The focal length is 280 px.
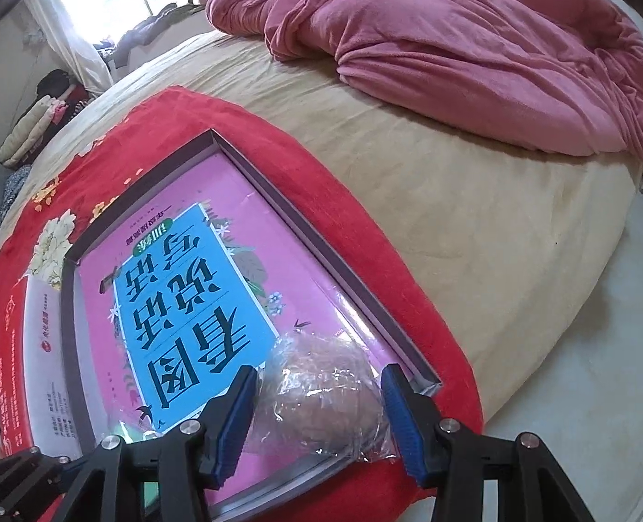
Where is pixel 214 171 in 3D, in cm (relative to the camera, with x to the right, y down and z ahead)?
(-10.6, -9.2, 26.1)

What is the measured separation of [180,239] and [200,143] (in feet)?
0.38

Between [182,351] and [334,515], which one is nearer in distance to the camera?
[334,515]

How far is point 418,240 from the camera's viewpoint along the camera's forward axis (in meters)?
0.19

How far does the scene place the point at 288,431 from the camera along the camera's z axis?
0.320 feet

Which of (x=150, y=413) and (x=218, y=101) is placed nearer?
(x=150, y=413)

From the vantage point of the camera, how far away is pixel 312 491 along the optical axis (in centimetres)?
11.5

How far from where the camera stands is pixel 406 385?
95 mm

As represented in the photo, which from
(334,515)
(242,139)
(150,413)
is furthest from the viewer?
(242,139)

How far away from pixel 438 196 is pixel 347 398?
0.557 feet

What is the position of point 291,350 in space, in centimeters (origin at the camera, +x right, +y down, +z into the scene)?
(-1.3, 3.9, 11.9)

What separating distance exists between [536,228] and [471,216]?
0.06m

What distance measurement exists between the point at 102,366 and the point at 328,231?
220 mm

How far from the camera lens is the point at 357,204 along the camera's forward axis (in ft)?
0.65

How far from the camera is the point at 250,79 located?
43.6 cm

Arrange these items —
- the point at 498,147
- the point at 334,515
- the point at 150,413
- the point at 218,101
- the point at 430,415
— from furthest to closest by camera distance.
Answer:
the point at 218,101
the point at 498,147
the point at 150,413
the point at 334,515
the point at 430,415

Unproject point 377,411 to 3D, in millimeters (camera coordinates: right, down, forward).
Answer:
(24, 62, 104)

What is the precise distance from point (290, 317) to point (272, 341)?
0.060 ft

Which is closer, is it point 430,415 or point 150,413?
point 430,415

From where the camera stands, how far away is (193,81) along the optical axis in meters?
0.52

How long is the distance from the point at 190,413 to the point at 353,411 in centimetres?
11.3

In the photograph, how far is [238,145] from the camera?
271mm

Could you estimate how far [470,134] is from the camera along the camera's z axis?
0.24 meters
